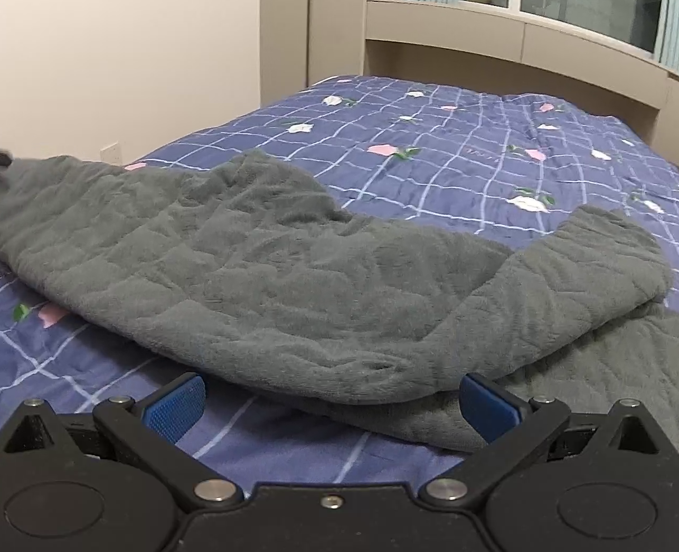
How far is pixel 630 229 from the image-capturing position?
1.100 ft

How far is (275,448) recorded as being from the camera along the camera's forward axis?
0.184 m

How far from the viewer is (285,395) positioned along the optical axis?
0.199 m

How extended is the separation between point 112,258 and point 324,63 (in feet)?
5.612

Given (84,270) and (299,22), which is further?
(299,22)

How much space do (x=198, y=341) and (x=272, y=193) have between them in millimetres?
153

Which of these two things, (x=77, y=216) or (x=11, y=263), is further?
(x=77, y=216)

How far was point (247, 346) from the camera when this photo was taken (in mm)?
199

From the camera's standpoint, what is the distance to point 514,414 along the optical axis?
93mm

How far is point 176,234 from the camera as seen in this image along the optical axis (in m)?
0.295

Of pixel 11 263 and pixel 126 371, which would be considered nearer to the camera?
pixel 126 371

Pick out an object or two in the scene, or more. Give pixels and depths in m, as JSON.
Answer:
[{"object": "quilt", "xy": [460, 150], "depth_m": 0.579}, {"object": "gray fleece pants", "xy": [307, 277], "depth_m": 0.247}]

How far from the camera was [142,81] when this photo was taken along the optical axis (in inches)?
45.78

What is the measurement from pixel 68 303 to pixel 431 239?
259 mm

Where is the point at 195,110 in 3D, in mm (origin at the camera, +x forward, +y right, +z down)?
(1472, -600, -692)

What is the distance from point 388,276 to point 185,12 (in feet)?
5.057

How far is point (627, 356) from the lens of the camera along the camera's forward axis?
20.6cm

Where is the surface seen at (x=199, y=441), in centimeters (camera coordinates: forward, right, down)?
(18.2, -7.2, 8.5)
